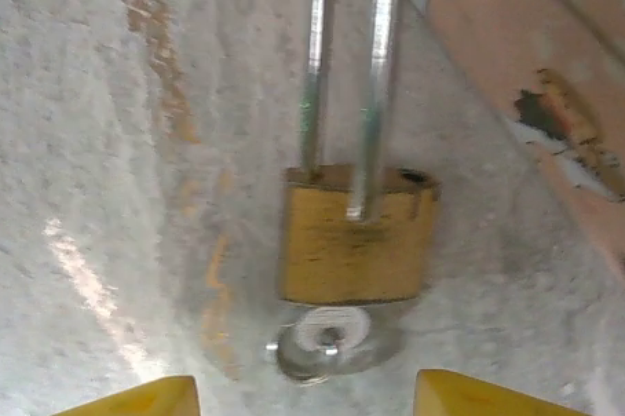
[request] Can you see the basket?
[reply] no
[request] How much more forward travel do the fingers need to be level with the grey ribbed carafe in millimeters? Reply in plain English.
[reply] I can't spot any grey ribbed carafe.
[request] Find a small brass padlock. Give the pixel, then the depth in millimeters.
[reply] (355,240), 99 millimeters
